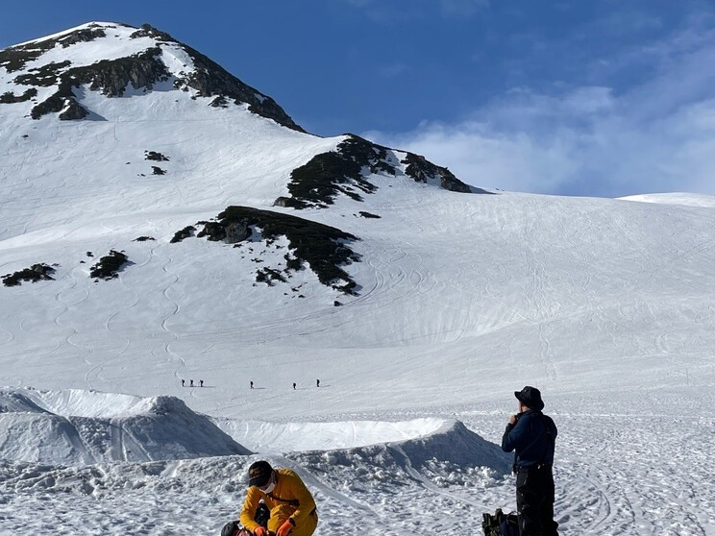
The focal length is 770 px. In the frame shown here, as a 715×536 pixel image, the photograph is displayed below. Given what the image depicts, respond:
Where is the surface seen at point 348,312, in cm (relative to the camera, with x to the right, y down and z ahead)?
(-46, 358, 6200)

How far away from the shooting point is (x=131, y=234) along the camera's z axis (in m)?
78.5

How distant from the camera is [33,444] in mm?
15249

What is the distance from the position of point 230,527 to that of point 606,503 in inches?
269

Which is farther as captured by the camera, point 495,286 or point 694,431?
point 495,286

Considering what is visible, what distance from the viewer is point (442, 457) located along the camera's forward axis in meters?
17.0

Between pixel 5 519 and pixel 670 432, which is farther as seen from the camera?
pixel 670 432

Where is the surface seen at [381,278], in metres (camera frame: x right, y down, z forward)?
(2.39, 0.94, 69.61)

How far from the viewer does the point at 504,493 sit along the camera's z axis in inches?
598

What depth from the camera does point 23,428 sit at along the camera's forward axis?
50.9 feet

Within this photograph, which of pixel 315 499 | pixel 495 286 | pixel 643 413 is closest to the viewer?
pixel 315 499

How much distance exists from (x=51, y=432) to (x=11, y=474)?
1.61m

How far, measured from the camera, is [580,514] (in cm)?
1235

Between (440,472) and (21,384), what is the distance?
33.7 meters

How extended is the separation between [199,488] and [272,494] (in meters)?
5.46

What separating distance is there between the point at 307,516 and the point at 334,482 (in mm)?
6069

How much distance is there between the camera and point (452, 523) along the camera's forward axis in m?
12.4

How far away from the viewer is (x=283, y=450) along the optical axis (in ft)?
69.9

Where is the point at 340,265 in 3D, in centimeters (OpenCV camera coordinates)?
(-123, -19, 7119)

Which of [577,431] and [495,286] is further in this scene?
[495,286]

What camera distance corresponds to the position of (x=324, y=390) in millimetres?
41598

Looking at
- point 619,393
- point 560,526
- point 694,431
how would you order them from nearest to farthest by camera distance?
point 560,526
point 694,431
point 619,393

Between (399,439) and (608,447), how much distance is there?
5.96 meters
